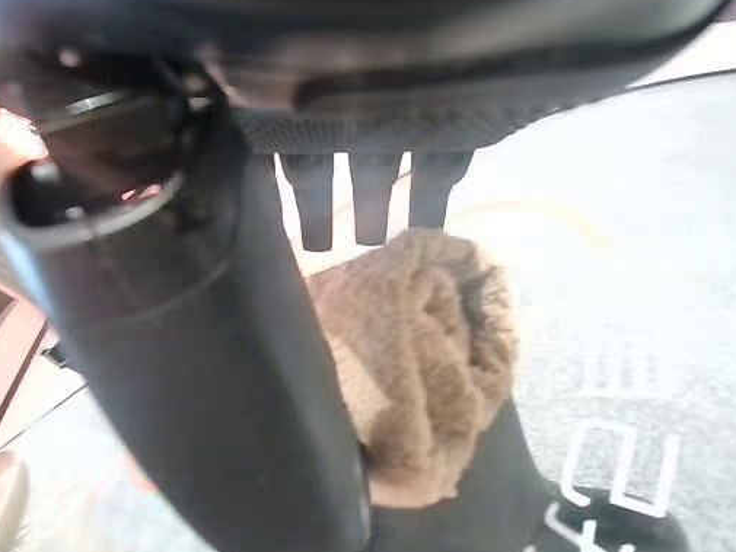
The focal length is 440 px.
depth at the point at 433,133: 6.5 cm
true distance the point at 733,380 to the point at 66,41: 16.5 cm
depth of the point at 66,41: 4.3 cm
the point at 481,121 distance from viewpoint: 6.2 cm
greater camera distance (the point at 333,76, the point at 733,380): the point at 733,380
